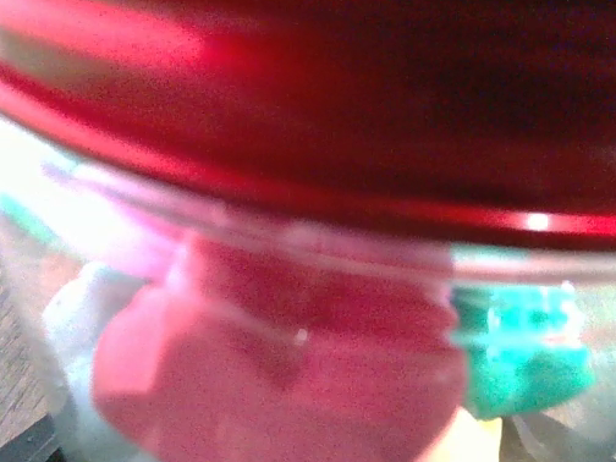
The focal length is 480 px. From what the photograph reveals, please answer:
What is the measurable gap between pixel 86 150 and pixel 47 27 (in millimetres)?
63

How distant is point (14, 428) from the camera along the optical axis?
11.3 centimetres

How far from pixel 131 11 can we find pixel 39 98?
54 mm

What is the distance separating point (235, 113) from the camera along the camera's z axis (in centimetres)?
19.8

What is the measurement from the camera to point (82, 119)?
193 mm

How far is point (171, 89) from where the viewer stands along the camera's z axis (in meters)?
0.198

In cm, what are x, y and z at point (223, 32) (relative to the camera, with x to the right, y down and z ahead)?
(-3.5, -8.3, 19.7)

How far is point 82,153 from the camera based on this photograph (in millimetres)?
186

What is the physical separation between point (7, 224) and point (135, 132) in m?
0.059

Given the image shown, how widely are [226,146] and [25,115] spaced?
0.288 ft

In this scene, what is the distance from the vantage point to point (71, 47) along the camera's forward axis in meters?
0.200

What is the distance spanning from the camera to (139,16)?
20.0cm

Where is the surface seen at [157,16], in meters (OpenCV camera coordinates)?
(-0.064, -0.091, 0.200)

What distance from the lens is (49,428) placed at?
63 millimetres

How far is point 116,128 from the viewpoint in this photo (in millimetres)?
192

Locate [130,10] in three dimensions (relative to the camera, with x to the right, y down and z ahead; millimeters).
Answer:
(-76, -94, 200)
